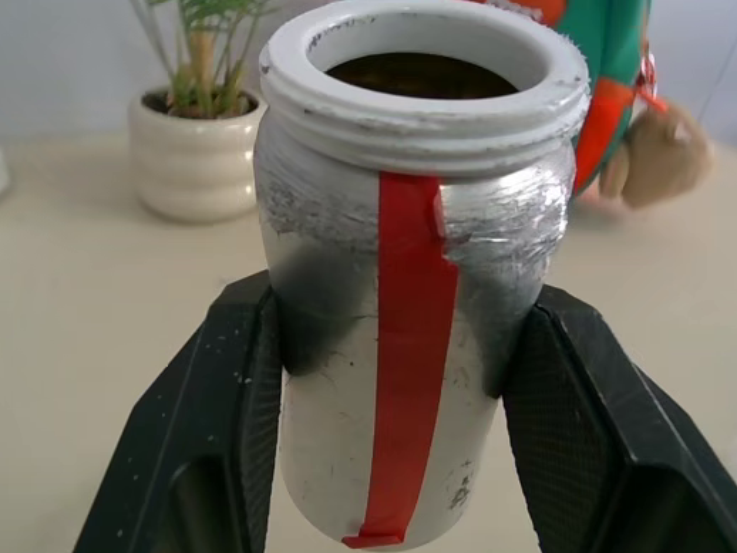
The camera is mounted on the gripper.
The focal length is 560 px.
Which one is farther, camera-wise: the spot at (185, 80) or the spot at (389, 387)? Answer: The spot at (185, 80).
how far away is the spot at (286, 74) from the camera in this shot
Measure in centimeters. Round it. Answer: About 6 cm.
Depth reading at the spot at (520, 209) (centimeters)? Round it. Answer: About 7 cm.
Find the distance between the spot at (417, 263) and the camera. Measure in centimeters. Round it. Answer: About 7 cm.
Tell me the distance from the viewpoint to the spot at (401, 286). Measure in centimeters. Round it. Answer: About 7 cm.
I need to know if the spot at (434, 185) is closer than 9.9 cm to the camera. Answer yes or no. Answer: Yes.
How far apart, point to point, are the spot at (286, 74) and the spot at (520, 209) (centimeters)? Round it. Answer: About 3 cm.
